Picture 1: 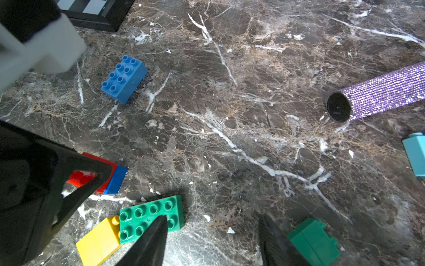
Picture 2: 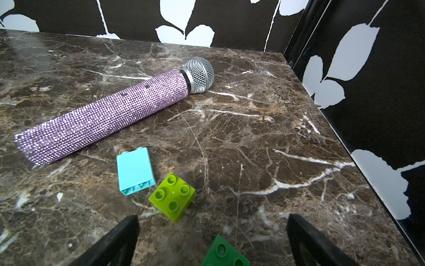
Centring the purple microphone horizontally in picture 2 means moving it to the right.
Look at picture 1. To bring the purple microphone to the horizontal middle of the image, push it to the left.
